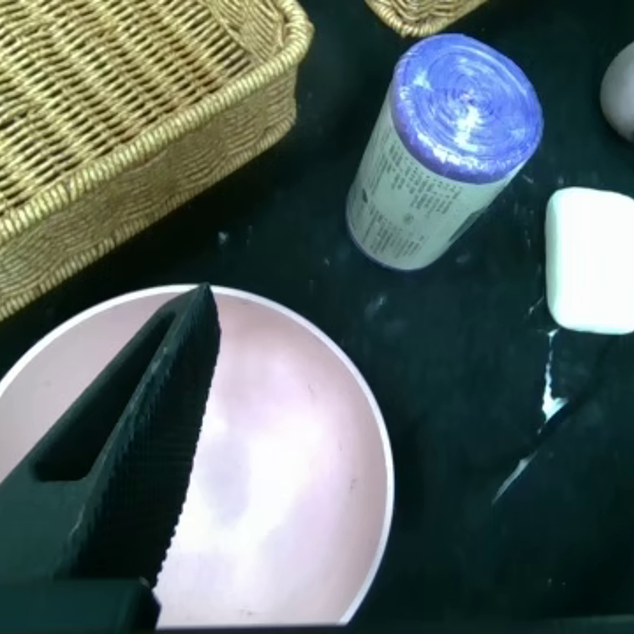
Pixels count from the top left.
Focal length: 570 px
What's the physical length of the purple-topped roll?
close to 11.7 centimetres

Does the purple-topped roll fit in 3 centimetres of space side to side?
no

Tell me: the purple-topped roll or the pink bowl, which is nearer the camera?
The purple-topped roll is in front.

